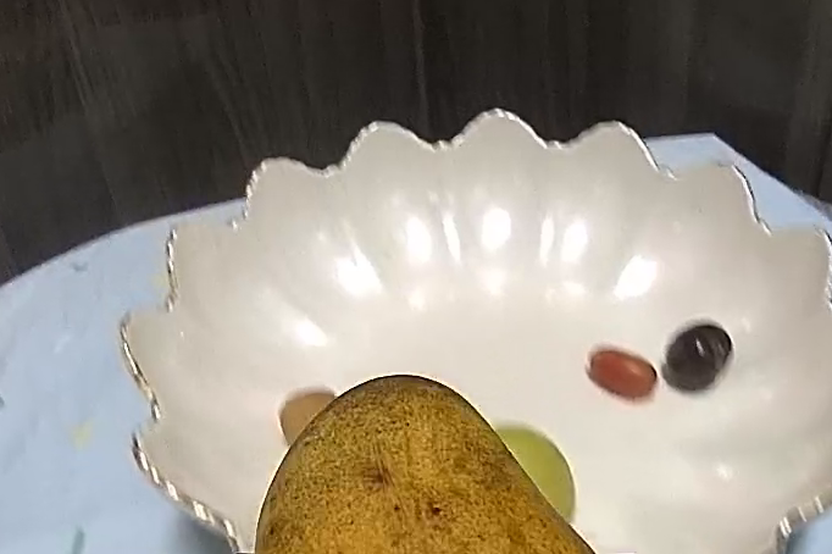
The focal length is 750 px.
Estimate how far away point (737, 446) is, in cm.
27.8
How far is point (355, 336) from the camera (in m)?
0.346
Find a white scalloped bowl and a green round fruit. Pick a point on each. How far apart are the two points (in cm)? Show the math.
White scalloped bowl: at (486, 259), depth ~ 37.3 cm
Green round fruit: at (553, 463), depth ~ 23.9 cm
Offset in the image plane ~ 8.8 cm
Depth offset = 37.3 - 23.9 = 13.4 cm
Total distance = sqrt(offset in the image plane**2 + depth offset**2) = sqrt(8.8**2 + 13.4**2) = 16.0 cm
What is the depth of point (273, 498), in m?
0.113
